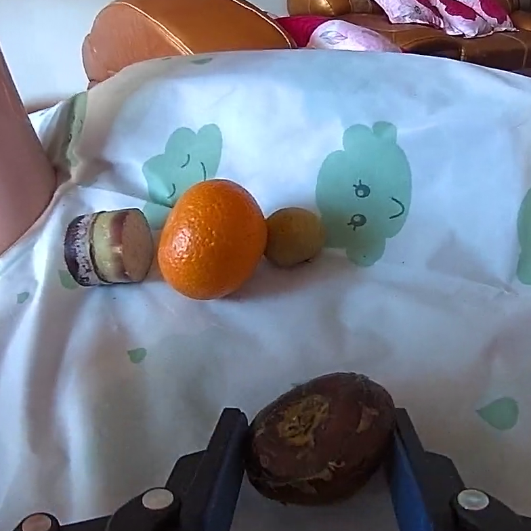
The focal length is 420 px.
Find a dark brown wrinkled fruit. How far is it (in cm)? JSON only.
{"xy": [320, 438], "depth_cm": 9.8}
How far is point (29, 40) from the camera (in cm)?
132.6
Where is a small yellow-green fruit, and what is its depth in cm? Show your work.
Pixel: (294, 236)
Edges: (293, 266), (296, 206)
Size in pixels = sqrt((296 - 293)^2 + (266 - 206)^2) = 60 px
True size ≈ 2.5 cm
Depth = focal length * true size / size in pixels = 420 * 2.5 / 60 = 17.5 cm
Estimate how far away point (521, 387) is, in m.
0.126
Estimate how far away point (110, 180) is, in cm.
21.5
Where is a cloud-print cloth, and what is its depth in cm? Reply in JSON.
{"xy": [440, 307], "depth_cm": 15.3}
